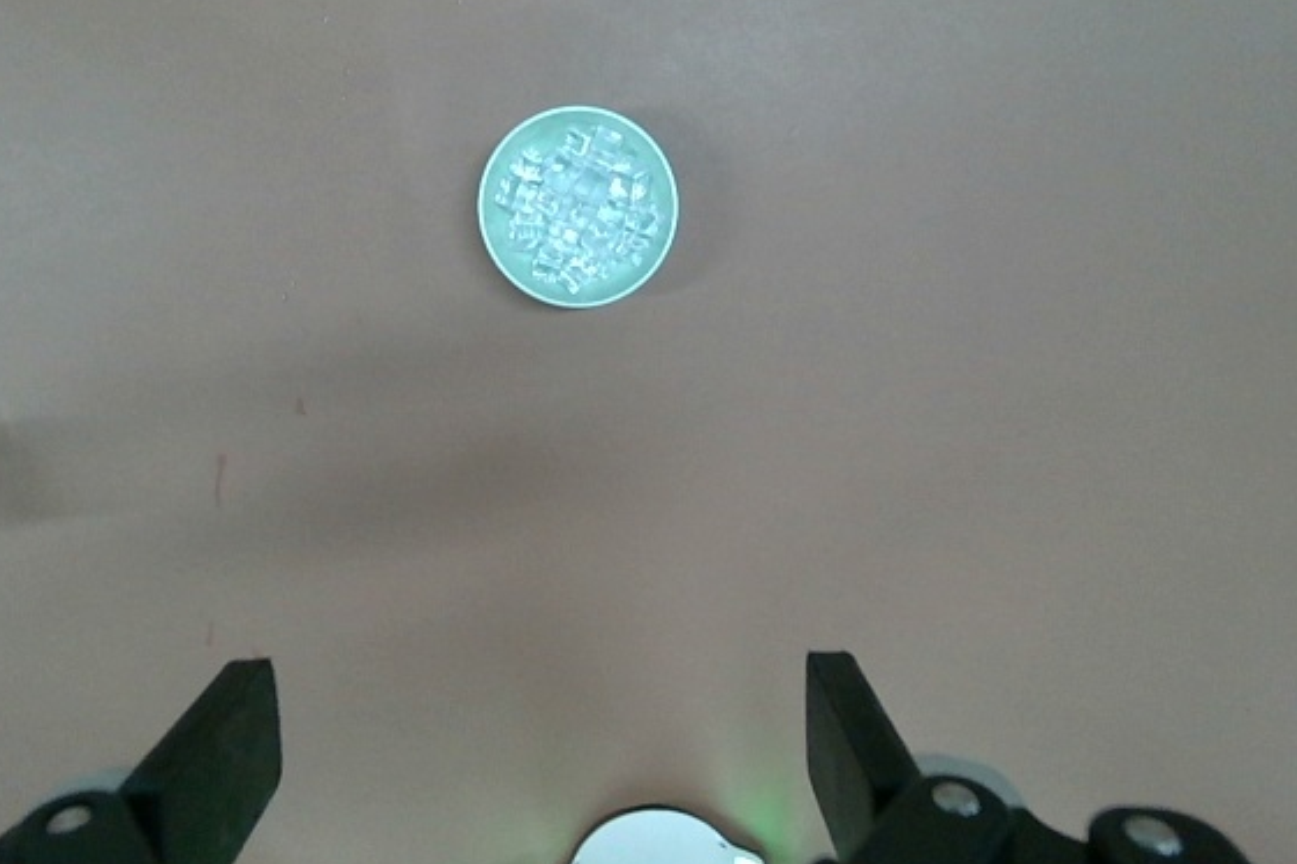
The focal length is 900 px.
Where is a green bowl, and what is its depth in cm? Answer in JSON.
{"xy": [580, 200], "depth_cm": 62.4}
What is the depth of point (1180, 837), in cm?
9.3
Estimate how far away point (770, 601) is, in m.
0.716
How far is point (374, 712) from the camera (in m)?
0.737
